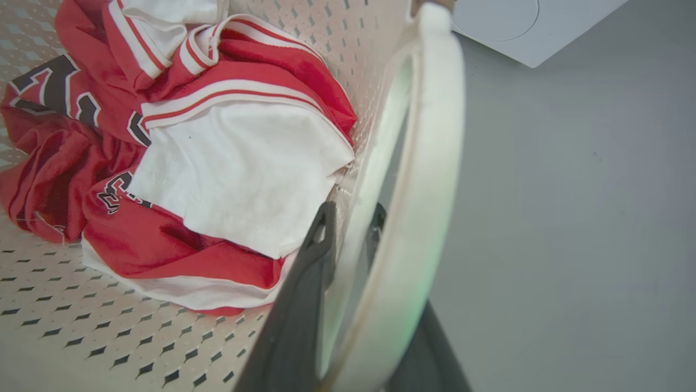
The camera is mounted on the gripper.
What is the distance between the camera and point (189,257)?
7.6 inches
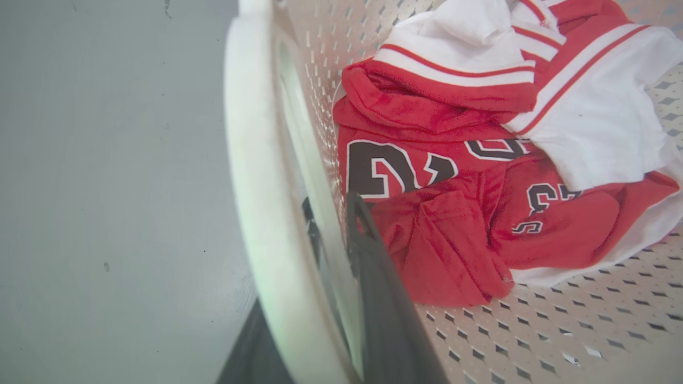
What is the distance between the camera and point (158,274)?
9.0 inches
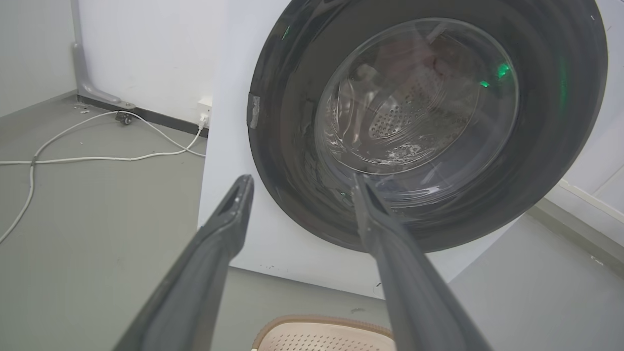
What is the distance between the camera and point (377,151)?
18.0 inches
